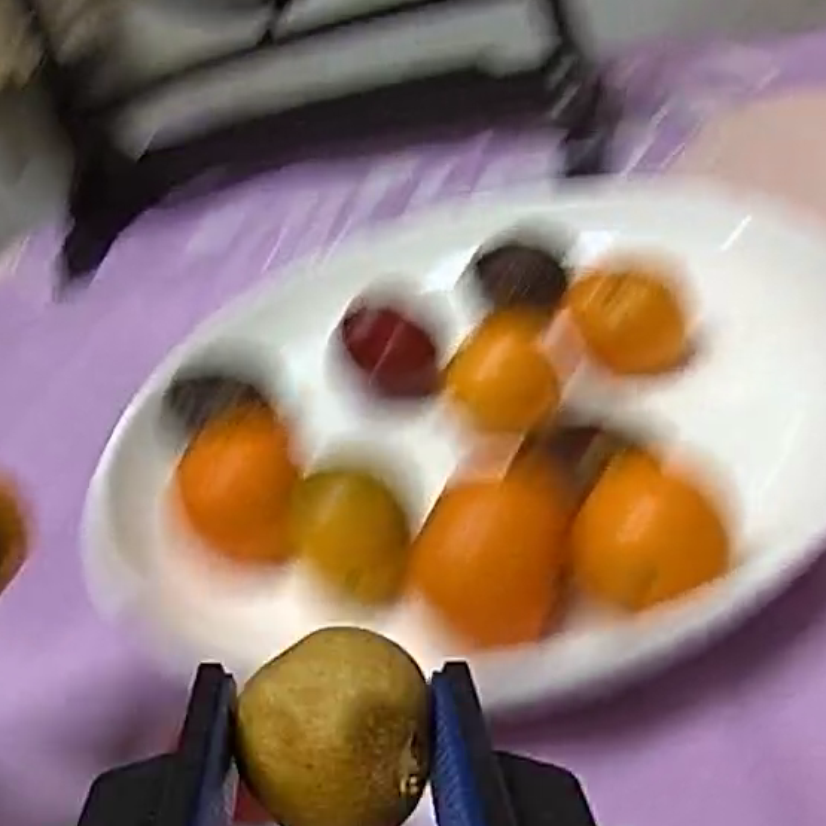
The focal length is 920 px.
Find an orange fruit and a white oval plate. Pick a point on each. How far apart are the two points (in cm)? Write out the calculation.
Orange fruit: at (652, 539), depth ≈ 18.5 cm
White oval plate: at (794, 392), depth ≈ 25.2 cm
Offset across the image ≈ 8.0 cm
Depth offset = 25.2 - 18.5 = 6.7 cm
Distance = sqrt(offset across the image^2 + depth offset^2) = sqrt(8.0^2 + 6.7^2) = 10.4 cm
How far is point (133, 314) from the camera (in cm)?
47.5
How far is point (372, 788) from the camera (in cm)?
10.5
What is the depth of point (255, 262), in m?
0.48
